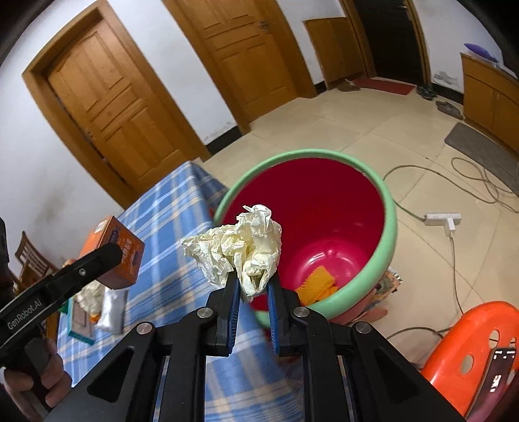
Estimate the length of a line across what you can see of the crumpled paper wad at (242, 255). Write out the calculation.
Actual span: about 5.1 cm
Endpoints: (204, 275), (281, 235)
Apparent span = sqrt((281 - 204)^2 + (275 - 235)^2) = 87 px
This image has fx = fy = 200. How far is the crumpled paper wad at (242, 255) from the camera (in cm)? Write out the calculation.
Distance = focal length * actual span / apparent span = 200 * 5.1 / 87 = 11.7 cm
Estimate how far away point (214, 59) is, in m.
1.268
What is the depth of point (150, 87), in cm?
128.9
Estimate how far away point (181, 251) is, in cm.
23.8
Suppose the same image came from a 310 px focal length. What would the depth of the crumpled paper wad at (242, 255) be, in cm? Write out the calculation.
Distance = focal length * actual span / apparent span = 310 * 5.1 / 87 = 18.2 cm
